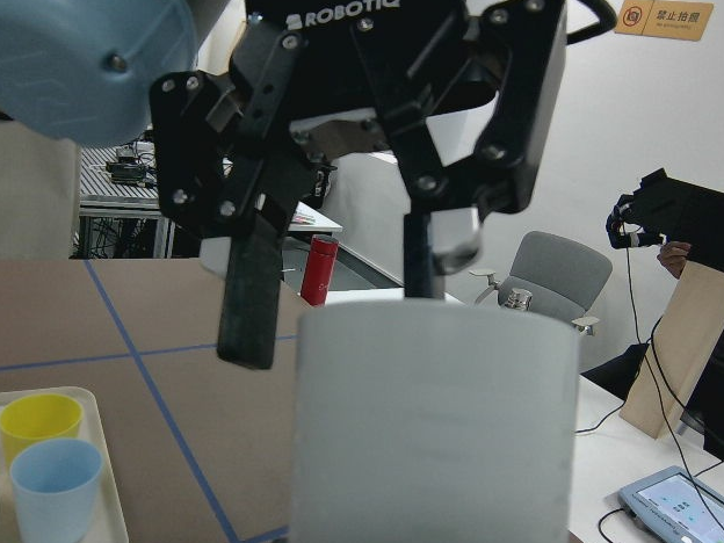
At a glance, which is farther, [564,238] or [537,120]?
[564,238]

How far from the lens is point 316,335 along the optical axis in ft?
0.387

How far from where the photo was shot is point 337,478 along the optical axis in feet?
0.357

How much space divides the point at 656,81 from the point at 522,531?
273.4 cm

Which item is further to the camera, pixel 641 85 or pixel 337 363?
pixel 641 85

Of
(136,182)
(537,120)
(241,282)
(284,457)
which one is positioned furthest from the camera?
(136,182)

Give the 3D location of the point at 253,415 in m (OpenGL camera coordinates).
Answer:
(-0.156, -0.208, -0.775)

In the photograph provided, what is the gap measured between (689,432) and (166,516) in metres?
1.220

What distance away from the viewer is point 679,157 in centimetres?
229.4

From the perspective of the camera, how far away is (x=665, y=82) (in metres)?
2.324

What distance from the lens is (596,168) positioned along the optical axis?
2.588 m

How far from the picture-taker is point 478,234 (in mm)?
134

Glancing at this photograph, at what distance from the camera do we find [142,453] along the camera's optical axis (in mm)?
657

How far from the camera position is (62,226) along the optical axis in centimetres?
160.5

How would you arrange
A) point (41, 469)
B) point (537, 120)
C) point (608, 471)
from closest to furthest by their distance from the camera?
point (537, 120)
point (41, 469)
point (608, 471)

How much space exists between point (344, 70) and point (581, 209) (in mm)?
2726

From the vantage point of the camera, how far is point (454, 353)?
0.104 meters

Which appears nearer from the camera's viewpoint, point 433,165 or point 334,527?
point 334,527

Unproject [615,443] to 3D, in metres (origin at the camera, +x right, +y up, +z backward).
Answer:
(0.539, -0.367, -1.136)

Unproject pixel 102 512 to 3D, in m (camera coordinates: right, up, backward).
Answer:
(-0.272, -0.252, -0.564)

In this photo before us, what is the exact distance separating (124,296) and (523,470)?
1.044 meters

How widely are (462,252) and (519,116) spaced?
0.038 meters

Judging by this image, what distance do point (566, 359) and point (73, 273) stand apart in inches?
44.78
